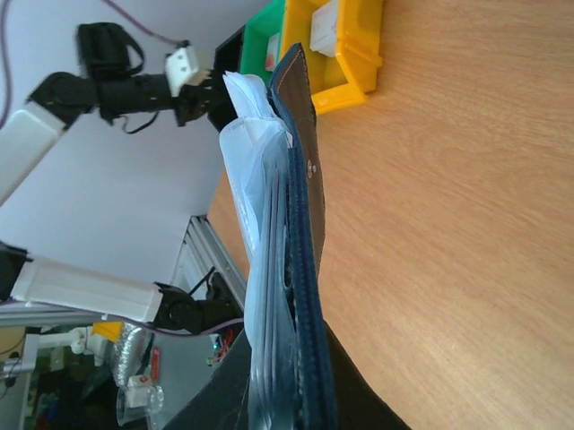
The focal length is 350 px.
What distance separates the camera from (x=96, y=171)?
2.399ft

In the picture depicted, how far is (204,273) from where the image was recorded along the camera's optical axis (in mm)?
784

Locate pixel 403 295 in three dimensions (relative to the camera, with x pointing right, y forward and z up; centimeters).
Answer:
(12.7, 37.6, -8.9)

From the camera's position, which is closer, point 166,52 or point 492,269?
point 492,269

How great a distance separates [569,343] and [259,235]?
0.289 meters

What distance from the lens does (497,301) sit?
0.300m

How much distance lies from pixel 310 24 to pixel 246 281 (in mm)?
435

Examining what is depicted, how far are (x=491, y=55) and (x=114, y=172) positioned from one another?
0.703 metres

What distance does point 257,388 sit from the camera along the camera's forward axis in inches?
2.58

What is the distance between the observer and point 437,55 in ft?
1.237

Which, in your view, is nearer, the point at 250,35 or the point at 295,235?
the point at 295,235

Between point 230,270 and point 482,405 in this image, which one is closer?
point 482,405

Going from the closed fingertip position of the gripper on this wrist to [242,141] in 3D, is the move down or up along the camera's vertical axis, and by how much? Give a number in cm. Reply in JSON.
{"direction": "up", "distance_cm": 5.5}

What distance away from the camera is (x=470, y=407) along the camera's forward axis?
0.307 meters

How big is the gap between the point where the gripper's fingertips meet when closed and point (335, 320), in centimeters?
37.6

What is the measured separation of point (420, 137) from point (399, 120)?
38 mm

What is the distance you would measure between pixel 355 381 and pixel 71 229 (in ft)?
2.790

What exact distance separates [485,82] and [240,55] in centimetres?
39.8

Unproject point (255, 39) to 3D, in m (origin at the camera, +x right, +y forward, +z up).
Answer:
(-0.049, 0.590, 0.291)

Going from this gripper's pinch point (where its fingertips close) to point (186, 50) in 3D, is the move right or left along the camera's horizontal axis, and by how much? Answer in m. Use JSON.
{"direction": "left", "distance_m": 0.139}

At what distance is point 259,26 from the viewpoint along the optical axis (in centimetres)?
57.2

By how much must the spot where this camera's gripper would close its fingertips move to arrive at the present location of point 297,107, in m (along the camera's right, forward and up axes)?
(0.004, 0.031, 0.072)

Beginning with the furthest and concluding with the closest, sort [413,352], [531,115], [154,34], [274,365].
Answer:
[154,34] → [413,352] → [531,115] → [274,365]

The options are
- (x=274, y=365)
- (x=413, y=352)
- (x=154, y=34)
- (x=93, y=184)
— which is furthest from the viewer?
(x=93, y=184)

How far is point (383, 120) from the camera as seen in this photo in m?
0.428

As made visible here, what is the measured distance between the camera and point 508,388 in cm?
28.5

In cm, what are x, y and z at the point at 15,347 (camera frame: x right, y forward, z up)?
(-69.0, 89.6, -34.6)
